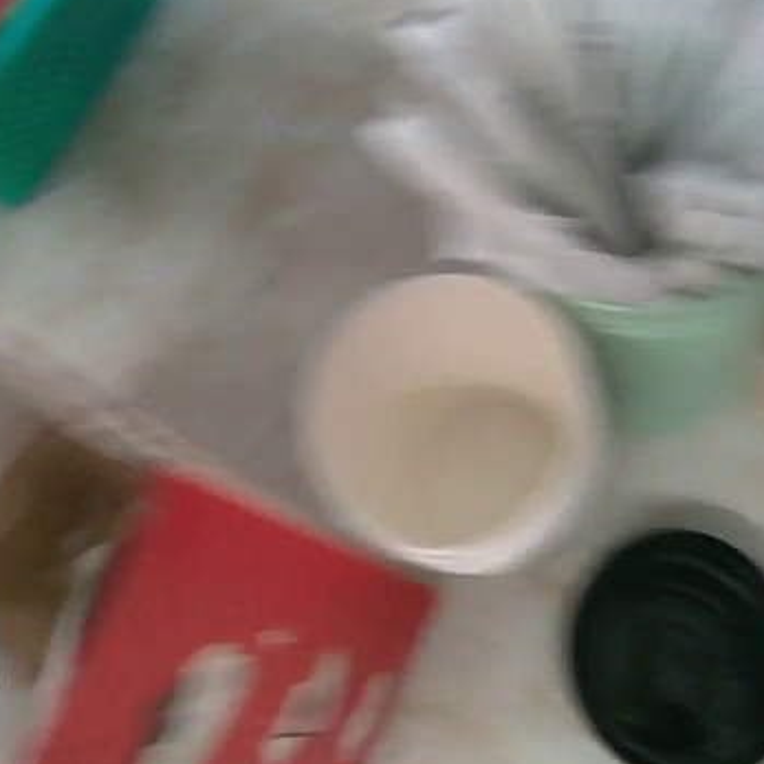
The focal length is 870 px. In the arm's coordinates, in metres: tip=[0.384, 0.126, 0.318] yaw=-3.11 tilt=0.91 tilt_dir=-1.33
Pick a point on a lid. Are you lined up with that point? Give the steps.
Lid: pixel (683, 644)
Spot straight below the gripper: (590, 689)
Offset right in the image: about 0.038 m
Offset up in the image: about 0.017 m
Image right, in the arm's axes = (cos(yaw), sin(yaw)) = (cos(-3.11), sin(-3.11)) = (-1.000, -0.032)
Image up, in the arm's axes = (-sin(yaw), cos(yaw)) = (0.032, -1.000)
Move = offset right * image right + offset up * image up = 0.038 * (-1.000, -0.032) + 0.017 * (0.032, -1.000) = (-0.037, -0.018) m
Target = tip + move = (0.384, 0.126) + (-0.037, -0.018) = (0.347, 0.108) m
Length of the move = sqrt((-0.037)^2 + (-0.018)^2) = 0.041 m
Lined up (within 0.02 m)? 0.041 >= 0.02, so no
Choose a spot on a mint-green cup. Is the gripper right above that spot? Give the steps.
Mint-green cup: pixel (674, 357)
Spot straight below the gripper: (590, 689)
Offset right in the image: about 0.044 m
Offset up in the image: about 0.103 m
Image right, in the arm's axes = (cos(yaw), sin(yaw)) = (cos(-3.11), sin(-3.11)) = (-1.000, -0.032)
Image up, in the arm's axes = (-sin(yaw), cos(yaw)) = (0.032, -1.000)
Move = offset right * image right + offset up * image up = 0.044 * (-1.000, -0.032) + 0.103 * (0.032, -1.000) = (-0.041, -0.104) m
Target = tip + move = (0.384, 0.126) + (-0.041, -0.104) = (0.343, 0.022) m
Length of the move = sqrt((-0.041)^2 + (-0.104)^2) = 0.112 m
Lined up (within 0.02 m)? 0.112 >= 0.02, so no
